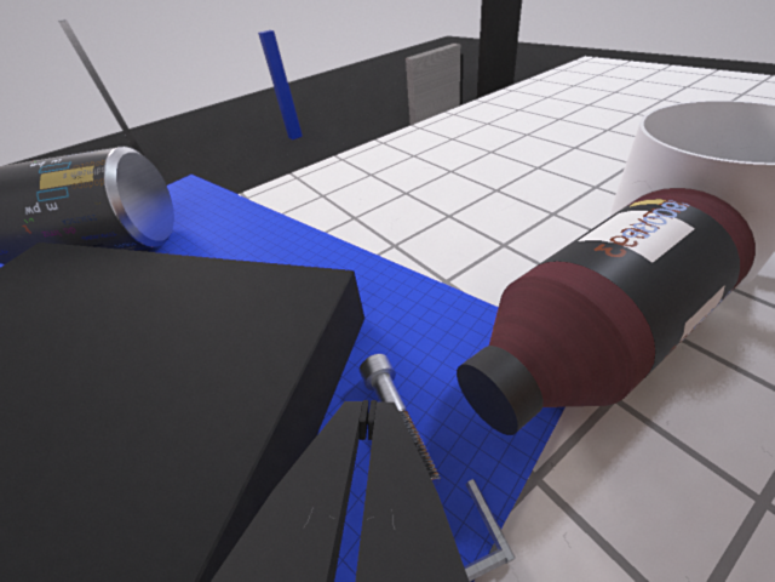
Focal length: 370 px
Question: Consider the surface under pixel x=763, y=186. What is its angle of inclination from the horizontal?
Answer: roughly 90 deg

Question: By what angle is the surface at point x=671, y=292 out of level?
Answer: roughly 43 deg

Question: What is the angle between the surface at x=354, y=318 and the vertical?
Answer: roughly 0 deg

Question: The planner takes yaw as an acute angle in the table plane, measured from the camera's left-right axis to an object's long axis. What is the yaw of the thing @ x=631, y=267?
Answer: roughly 36 deg

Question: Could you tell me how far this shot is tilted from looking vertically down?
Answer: roughly 47 deg

